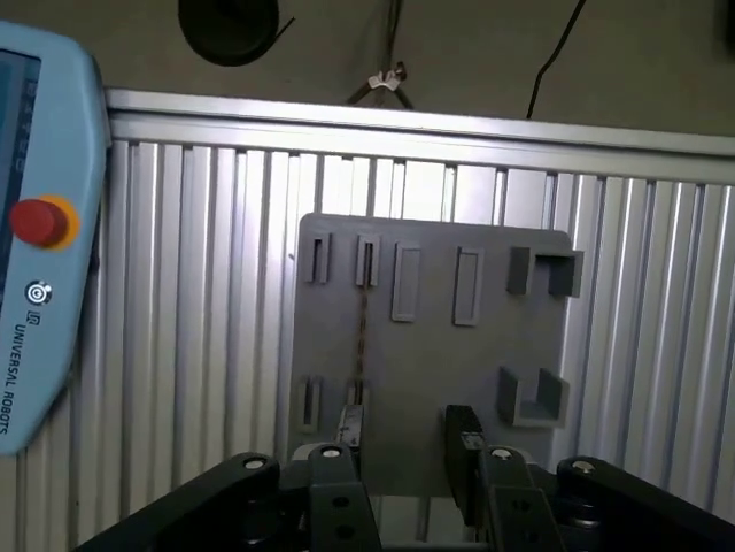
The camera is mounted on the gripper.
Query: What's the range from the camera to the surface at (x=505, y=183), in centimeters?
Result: 34.7 cm, roughly.
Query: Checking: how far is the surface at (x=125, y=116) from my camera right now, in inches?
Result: It's roughly 13.2 in from the lens.
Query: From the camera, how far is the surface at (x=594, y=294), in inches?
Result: 14.0 in or so.
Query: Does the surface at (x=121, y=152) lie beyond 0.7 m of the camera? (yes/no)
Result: No.
